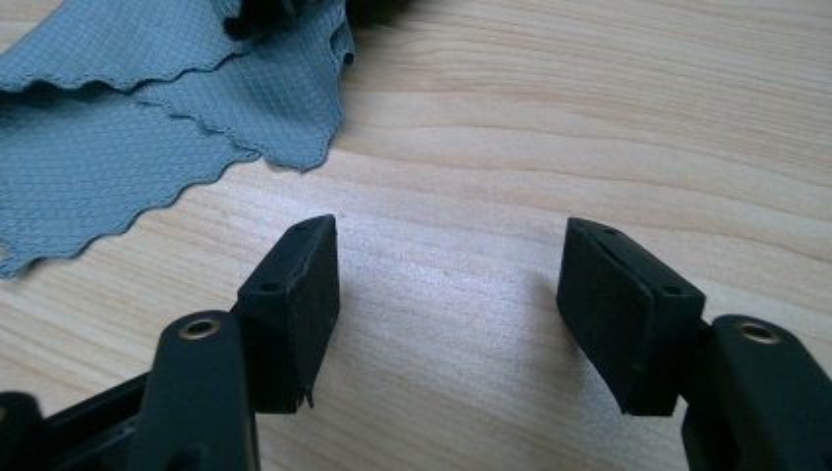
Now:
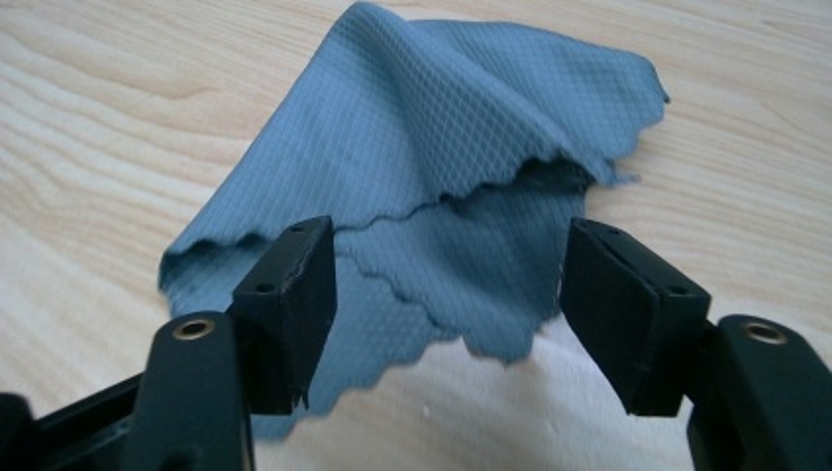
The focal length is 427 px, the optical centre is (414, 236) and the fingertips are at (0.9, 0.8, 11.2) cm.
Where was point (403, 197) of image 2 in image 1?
[212, 51]
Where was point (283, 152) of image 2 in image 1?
[82, 16]
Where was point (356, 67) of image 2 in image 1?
out of view
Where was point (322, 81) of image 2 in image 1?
out of view
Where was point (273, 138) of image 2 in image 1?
[73, 6]
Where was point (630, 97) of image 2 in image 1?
out of view
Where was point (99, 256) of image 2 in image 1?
out of view
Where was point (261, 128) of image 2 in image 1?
[61, 1]
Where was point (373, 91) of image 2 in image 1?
out of view
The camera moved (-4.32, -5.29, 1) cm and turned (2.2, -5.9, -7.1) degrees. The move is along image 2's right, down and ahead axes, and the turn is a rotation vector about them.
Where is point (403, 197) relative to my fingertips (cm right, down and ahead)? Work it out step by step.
Match in image 1: (212, 51)
Lens distortion: small
With the camera's turn undone = (212, 51) rotated by (-2.2, 5.9, 7.1) degrees = (288, 57)
Disparity in y = 57 - 197 = -140 px
Pixels from centre = 57 - 236 = -179 px
Depth = (focal length * move down - pixels from centre * move ahead) / disparity = (427 * (-5.29) - (-179) * 1) / (-140) = (-2258.83 - (-179)) / (-140) = -2079.83 / (-140) = 14.9 cm
Right of the camera = (x - centre x) * depth / focal length = (403 - 414) * 14.9 / 427 = -0.4 cm
Down from the camera = (y - centre y) * depth / focal length = (197 - 236) * 14.9 / 427 = -1.4 cm
Offset = (right, down, depth) - fingertips = (-0.4, -1.4, 14.9) - (0.9, 0.8, 11.2) = (-1.3, -2.2, 3.7) cm
Between the fingers? no
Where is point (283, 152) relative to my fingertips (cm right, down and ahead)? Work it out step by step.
Match in image 1: (82, 16)
Lens distortion: small
With the camera's turn undone = (82, 16) rotated by (-2.2, 5.9, 7.1) degrees = (178, 17)
Disparity in y = 17 - 152 = -135 px
Pixels from centre = 17 - 236 = -219 px
Depth = (focal length * move down - pixels from centre * move ahead) / disparity = (427 * (-5.29) - (-219) * 1) / (-135) = (-2258.83 - (-219)) / (-135) = -2039.83 / (-135) = 15.1 cm
Right of the camera = (x - centre x) * depth / focal length = (283 - 414) * 15.1 / 427 = -4.6 cm
Down from the camera = (y - centre y) * depth / focal length = (152 - 236) * 15.1 / 427 = -3.0 cm
Offset = (right, down, depth) - fingertips = (-4.6, -3.0, 15.1) - (0.9, 0.8, 11.2) = (-5.5, -3.8, 3.9) cm
Between the fingers? no
